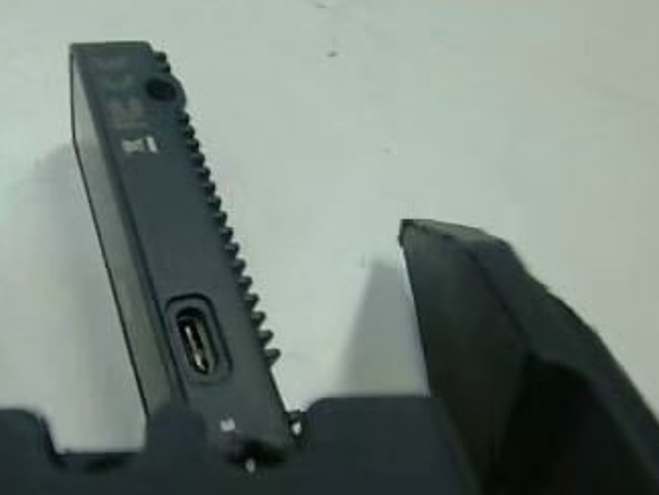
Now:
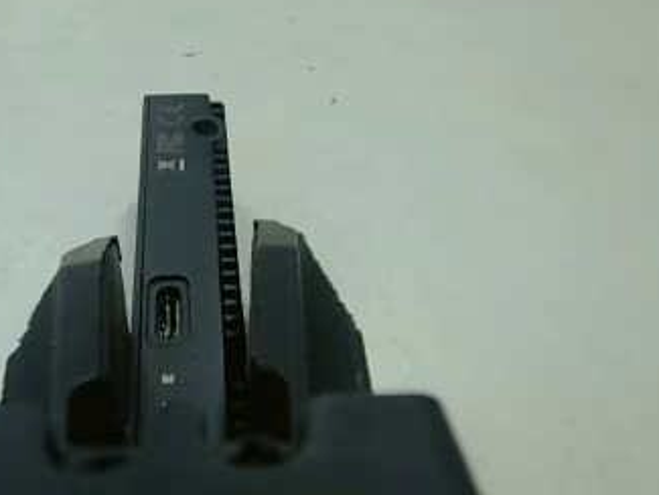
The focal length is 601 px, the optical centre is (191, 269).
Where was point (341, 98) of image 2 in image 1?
[342, 29]
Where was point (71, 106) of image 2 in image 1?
out of view
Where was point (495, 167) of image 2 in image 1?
[485, 152]
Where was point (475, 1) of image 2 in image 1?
out of view
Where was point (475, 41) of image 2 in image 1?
out of view
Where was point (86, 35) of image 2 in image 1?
out of view
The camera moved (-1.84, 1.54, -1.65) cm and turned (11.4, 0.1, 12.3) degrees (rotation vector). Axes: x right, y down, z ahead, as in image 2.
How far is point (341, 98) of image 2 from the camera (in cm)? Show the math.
Same point in image 1: (342, 29)
Lens distortion: small
Corrected for the turn = (342, 29) rotated by (-11.4, -0.1, -12.3) degrees = (293, 134)
Disparity in x = 293 - 341 = -48 px
Pixels from centre = 293 - 191 = 102 px
Depth = (focal length * move right - pixels from centre * move ahead) / disparity = (601 * (-1.84) - 102 * (-1.65)) / (-48) = (-1105.84 - (-168.3)) / (-48) = -937.54 / (-48) = 19.5 cm
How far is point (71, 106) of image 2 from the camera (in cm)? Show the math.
Same point in image 1: out of view, so can't triangulate
Estimated depth: about 19.0 cm
